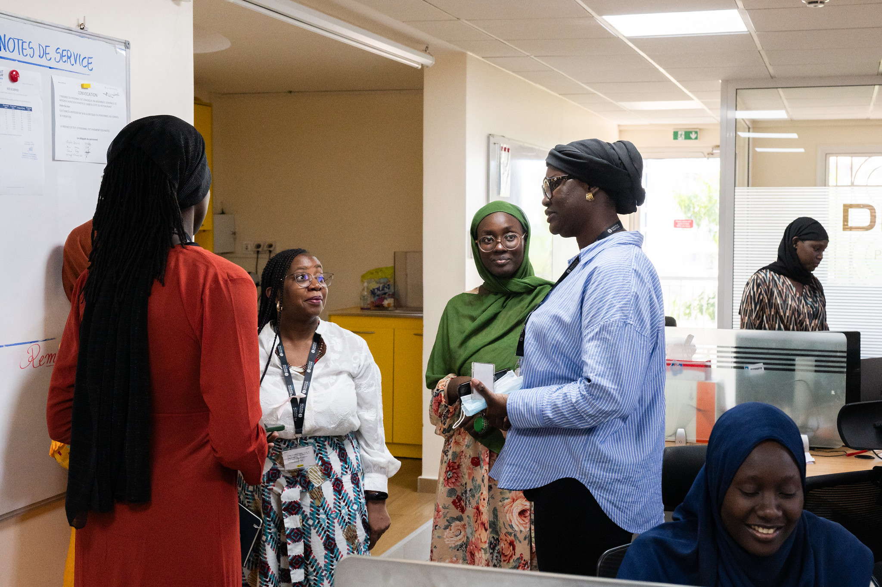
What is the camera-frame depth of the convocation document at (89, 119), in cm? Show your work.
Edge pixels: (84, 81), (84, 162)
Real size across the line of sight: about 23.3 cm
Apparent size = 162 - 81 = 81 px
Focal length: about 820 px
Distance = focal length * real size / apparent size = 820 * 23.3 / 81 = 235.9 cm
